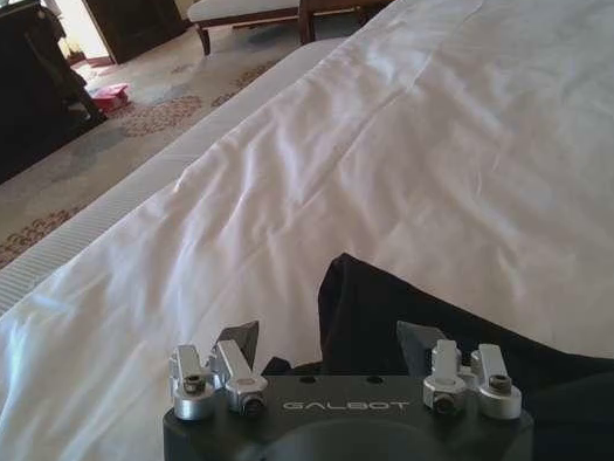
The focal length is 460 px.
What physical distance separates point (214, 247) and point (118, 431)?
212 mm

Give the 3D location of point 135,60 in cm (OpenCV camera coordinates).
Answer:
(-164.5, -163.3, 437.4)

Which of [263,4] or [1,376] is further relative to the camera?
[263,4]

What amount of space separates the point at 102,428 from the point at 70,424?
0.034m

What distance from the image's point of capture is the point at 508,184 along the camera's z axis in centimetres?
46.7

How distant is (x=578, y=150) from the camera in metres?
0.478

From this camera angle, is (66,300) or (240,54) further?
(240,54)

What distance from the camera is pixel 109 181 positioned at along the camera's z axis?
7.636ft

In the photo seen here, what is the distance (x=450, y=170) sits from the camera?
50.9 cm

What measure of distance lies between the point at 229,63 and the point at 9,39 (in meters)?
1.401

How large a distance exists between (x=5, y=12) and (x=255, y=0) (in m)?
1.631

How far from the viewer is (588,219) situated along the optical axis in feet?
1.331

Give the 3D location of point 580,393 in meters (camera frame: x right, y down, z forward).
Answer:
(0.149, 0.089, 0.247)

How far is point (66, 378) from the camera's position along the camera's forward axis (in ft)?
1.350

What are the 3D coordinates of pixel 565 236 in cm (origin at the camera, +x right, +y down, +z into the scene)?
(22.6, 0.6, 39.7)

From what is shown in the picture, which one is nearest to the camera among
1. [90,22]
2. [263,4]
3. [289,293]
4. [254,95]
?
[289,293]

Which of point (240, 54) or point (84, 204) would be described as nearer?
point (84, 204)

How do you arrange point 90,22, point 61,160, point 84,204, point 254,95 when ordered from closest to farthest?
1. point 254,95
2. point 84,204
3. point 61,160
4. point 90,22

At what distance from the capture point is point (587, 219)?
0.406 metres

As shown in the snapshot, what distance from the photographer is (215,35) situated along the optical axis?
168.03 inches

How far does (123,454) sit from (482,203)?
0.383m

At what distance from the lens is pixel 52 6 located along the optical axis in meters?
4.004

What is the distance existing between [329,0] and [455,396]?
175.5 centimetres
